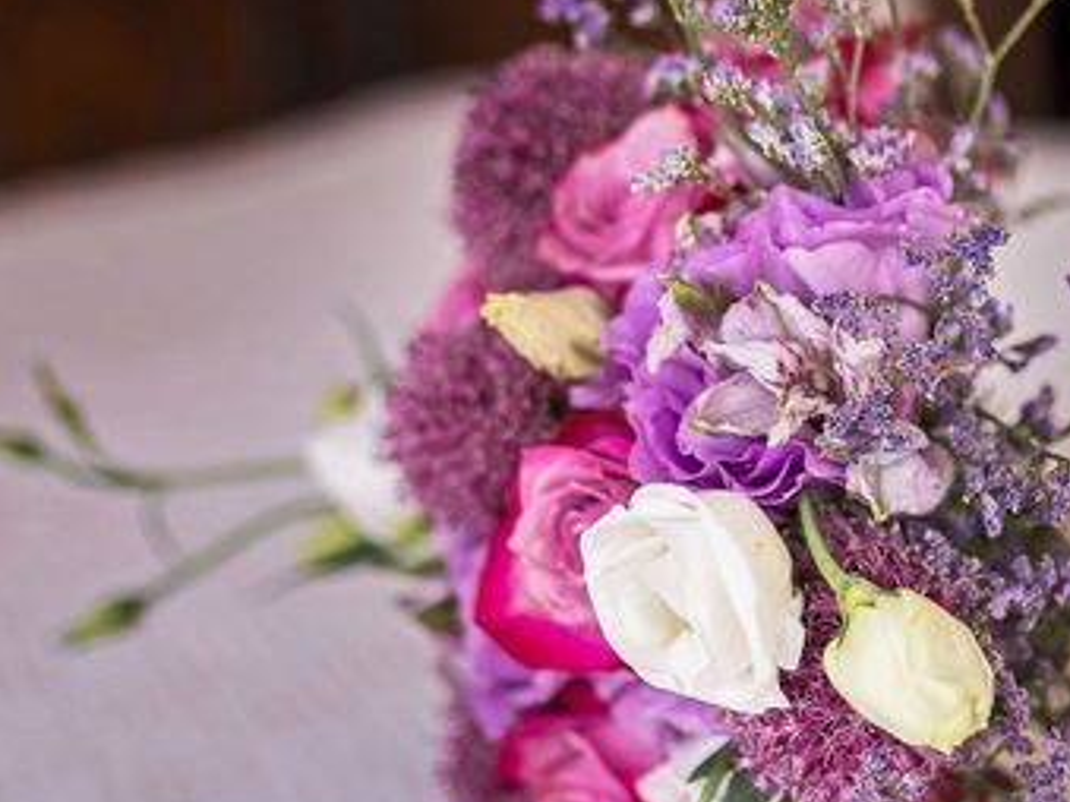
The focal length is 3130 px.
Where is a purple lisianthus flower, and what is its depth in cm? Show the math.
Location: (838, 238)
Opposite edges: (680, 273), (967, 213)
Apparent size = √((967 − 680)² + (273 − 213)²) = 293 px
Physical size ≈ 6.0 cm
Distance from the camera = focal length × physical size / apparent size = 3130 × 6.0 / 293 = 64.1 cm
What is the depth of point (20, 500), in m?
1.119
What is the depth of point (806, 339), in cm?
62.5
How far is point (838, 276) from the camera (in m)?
0.631
